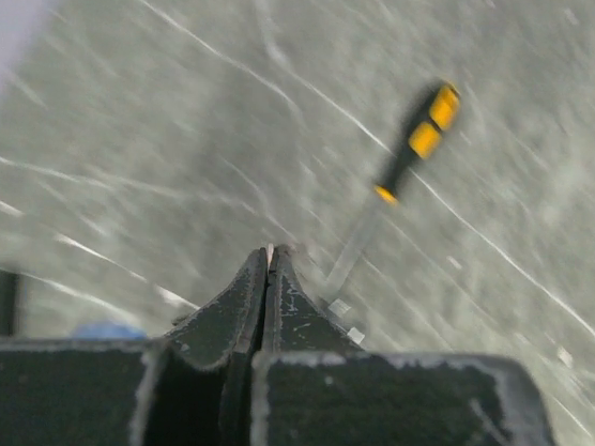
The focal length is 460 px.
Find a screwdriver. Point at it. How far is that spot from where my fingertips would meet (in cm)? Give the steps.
Where the fingertips would meet: pixel (272, 261), depth ≈ 14.9 cm
Screwdriver: pixel (432, 113), depth ≈ 34.8 cm
Ahead = object depth − fingertip depth = 34.8 − 14.9 = 19.9 cm
Right of the fingertips ≈ 11.3 cm
Down from the fingertips ≈ -8.8 cm
Distance = √(ahead² + right² + down²) = √(19.9² + 11.3² + (-8.8)²) = 24.5 cm
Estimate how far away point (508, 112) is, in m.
0.363
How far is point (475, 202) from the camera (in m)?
0.352
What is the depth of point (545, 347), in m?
0.318
